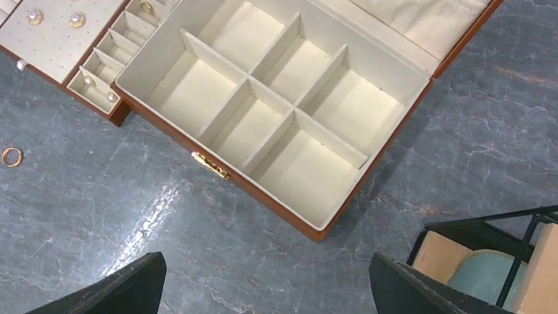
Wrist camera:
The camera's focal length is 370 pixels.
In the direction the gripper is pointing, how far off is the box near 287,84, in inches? 10.3 in.
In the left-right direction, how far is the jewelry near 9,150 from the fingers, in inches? Left by 10.4 in.
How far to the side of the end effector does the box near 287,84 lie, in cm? Right by 2.1 cm.
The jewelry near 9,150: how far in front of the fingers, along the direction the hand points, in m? 0.212 m.
